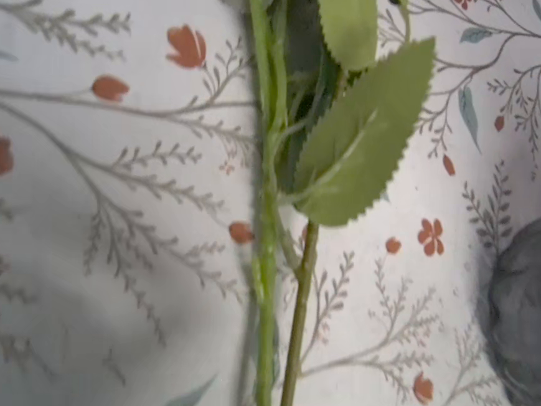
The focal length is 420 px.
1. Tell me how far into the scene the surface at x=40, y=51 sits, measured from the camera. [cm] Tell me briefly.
About 12.8 cm from the camera.
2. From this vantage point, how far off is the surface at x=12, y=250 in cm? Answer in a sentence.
It's 11.2 cm away.
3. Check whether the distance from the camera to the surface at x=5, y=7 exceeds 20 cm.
no
